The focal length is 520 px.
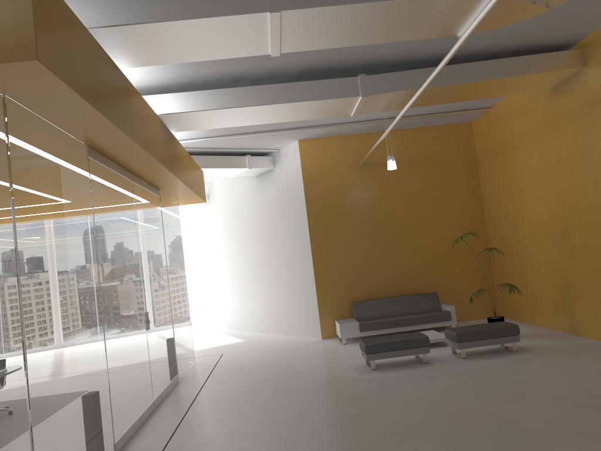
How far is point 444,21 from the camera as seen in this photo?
550 centimetres

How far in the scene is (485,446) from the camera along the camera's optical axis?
450 centimetres

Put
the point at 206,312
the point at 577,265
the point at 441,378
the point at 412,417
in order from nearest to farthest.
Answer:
1. the point at 412,417
2. the point at 441,378
3. the point at 577,265
4. the point at 206,312

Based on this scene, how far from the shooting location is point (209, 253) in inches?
650

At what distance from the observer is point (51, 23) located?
146 inches

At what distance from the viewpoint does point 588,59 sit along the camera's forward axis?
297 inches

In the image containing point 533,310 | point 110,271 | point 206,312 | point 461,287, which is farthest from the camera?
point 206,312

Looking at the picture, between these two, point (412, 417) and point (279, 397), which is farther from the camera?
point (279, 397)

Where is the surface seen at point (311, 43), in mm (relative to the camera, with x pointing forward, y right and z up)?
(5654, 118, 1980)

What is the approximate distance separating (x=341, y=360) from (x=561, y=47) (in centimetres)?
607

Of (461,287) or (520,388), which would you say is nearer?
(520,388)

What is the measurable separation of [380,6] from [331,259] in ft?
23.8

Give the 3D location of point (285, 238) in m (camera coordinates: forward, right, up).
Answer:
(12.55, -0.36, -0.32)

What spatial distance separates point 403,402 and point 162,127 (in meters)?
4.85

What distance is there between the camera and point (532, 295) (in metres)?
10.0

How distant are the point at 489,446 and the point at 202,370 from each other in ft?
20.1

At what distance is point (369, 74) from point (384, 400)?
4.76 m

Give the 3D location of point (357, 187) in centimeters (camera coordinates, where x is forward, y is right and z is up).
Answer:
(1179, 130, 87)

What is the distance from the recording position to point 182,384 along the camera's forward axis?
27.9ft

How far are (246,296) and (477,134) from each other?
24.2ft

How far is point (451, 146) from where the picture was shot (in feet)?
39.2

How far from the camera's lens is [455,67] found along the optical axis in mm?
7547
